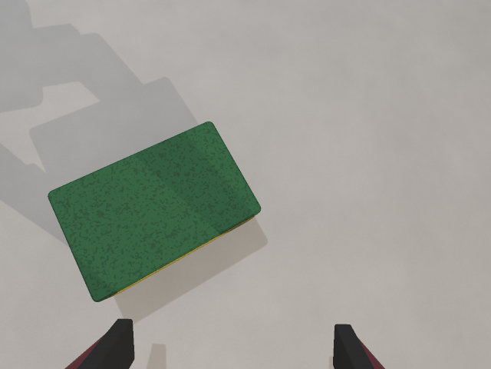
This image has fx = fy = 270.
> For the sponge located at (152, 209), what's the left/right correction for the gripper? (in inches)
Roughly 1.7 inches to the left for the sponge located at (152, 209).
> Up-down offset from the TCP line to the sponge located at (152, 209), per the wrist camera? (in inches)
2.1 inches up.
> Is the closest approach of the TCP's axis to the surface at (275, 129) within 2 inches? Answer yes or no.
no
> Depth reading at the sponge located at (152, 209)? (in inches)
Around 5.5 inches.
